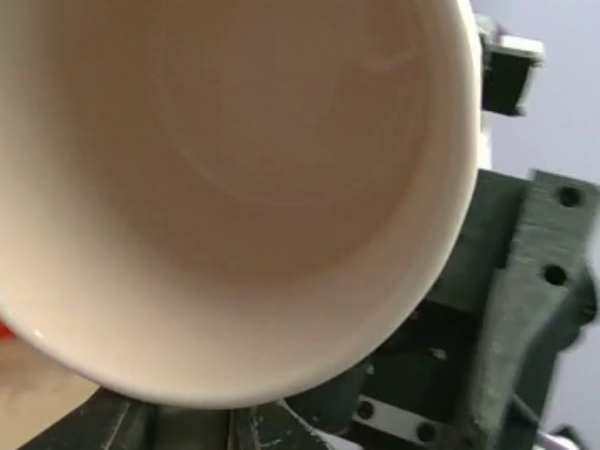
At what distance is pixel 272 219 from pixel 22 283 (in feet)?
0.188

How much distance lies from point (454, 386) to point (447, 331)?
0.019 meters

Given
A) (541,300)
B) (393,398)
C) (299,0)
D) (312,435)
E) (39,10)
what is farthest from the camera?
(393,398)

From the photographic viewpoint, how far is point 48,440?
86mm

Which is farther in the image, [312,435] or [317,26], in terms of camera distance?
[317,26]

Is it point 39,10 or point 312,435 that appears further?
point 39,10

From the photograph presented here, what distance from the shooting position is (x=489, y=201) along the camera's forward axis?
0.230m

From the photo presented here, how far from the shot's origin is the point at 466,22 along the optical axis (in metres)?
0.083

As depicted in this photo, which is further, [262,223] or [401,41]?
[262,223]

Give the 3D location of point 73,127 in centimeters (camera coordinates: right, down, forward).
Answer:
(-4.6, -2.0, 13.1)

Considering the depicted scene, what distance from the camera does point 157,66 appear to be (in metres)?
0.143

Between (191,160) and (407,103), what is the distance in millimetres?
50

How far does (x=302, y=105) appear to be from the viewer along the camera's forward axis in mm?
144

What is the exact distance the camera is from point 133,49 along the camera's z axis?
0.456ft

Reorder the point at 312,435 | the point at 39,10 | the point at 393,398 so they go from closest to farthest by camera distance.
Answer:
the point at 312,435 → the point at 39,10 → the point at 393,398

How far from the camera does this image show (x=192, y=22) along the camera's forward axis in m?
0.141

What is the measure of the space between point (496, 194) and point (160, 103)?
130 millimetres

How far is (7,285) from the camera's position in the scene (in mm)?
104

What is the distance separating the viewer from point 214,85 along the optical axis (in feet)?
0.477

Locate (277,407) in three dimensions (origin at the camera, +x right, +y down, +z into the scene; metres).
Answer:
(-0.004, 0.029, 0.103)

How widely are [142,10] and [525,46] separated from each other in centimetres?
15.3

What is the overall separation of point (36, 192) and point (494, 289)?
0.145m

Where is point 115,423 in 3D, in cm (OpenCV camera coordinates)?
(-2.7, 2.9, 9.3)
